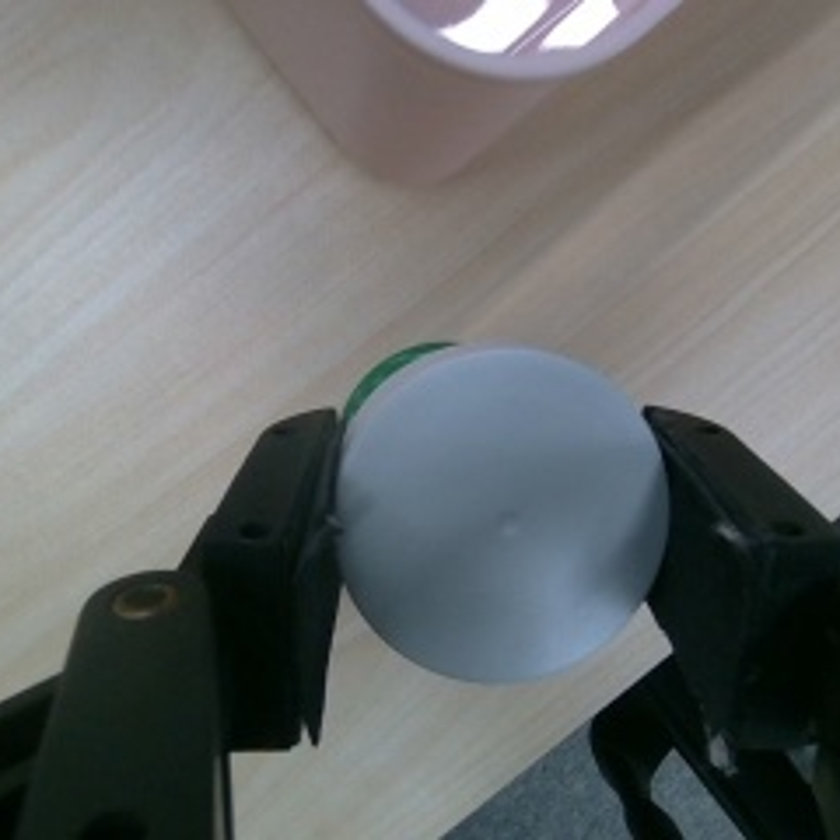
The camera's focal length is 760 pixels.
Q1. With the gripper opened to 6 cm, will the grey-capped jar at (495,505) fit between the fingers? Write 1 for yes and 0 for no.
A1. 1

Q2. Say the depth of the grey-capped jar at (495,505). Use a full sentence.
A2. Looking through the camera, the grey-capped jar at (495,505) is about 9.0 cm away.

